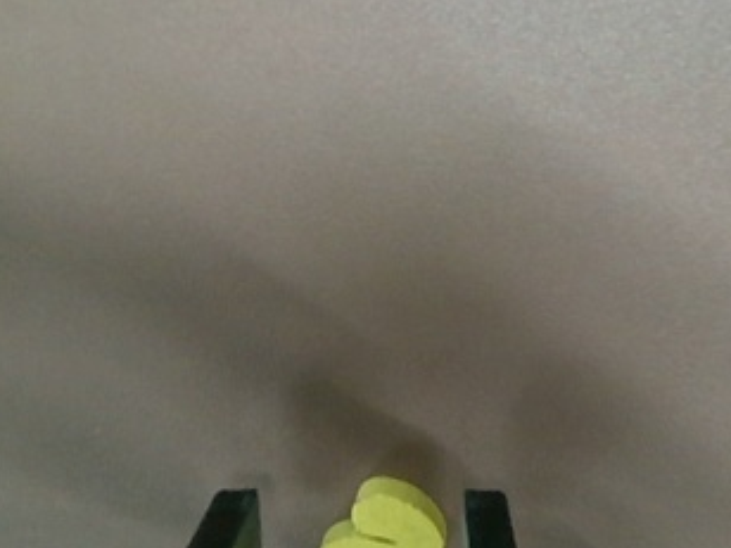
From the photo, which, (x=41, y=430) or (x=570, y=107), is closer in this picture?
(x=570, y=107)

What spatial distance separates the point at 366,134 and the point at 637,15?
0.163ft

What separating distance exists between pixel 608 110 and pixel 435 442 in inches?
2.62

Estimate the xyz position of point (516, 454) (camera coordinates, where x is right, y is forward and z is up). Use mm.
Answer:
(27, 168, -32)

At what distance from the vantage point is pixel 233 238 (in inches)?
6.45

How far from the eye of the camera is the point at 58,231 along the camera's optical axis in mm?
167

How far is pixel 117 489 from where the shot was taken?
0.177m

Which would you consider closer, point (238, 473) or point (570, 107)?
point (570, 107)

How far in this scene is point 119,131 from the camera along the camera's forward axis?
16.1cm

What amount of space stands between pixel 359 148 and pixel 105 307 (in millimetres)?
54

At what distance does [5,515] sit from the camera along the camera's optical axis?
18.0cm

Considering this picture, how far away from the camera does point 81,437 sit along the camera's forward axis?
0.574 ft

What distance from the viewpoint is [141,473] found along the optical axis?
6.90 inches

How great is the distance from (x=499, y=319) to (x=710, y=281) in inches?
1.47

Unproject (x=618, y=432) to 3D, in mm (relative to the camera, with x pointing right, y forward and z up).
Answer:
(45, 165, -28)

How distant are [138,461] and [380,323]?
5.2 centimetres

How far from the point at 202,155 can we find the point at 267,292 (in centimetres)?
2.7

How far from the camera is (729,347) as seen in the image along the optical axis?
159 millimetres

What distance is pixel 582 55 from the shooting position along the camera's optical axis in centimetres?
15.1

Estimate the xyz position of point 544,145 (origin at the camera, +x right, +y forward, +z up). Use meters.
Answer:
(0.031, 0.155, 0.022)
